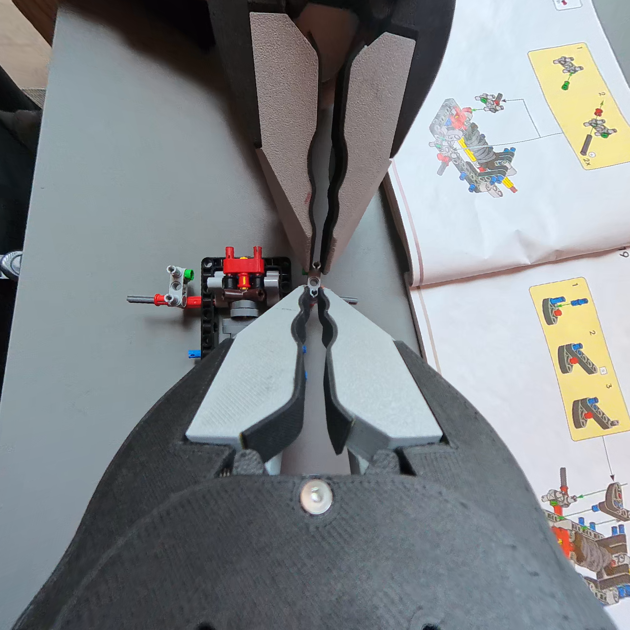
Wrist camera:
For this image, determine the depth of the spot at <529, 398>. Answer in cm. 16.7 cm
Given the spot at <595, 436> and the spot at <564, 24>, return the one closer to the camera. The spot at <595, 436>
How far into the scene is the spot at <6, 265>, counting from the camera (cm)? 20.9 cm
From the spot at <595, 436>, how far is the spot at <547, 142> (cm)? 19.8 cm
Between the spot at <6, 265> and the spot at <590, 188>, how far is it (cm)? 43.0 cm
Checking: how far is the spot at <320, 396> from my camera right now (cm)? 16.9 cm
Can you tell how far the spot at <590, 188> is from the camera (cm)? 17.5 cm
13 cm: is the spot at <547, 142> farther than that from the camera? (yes/no) Yes
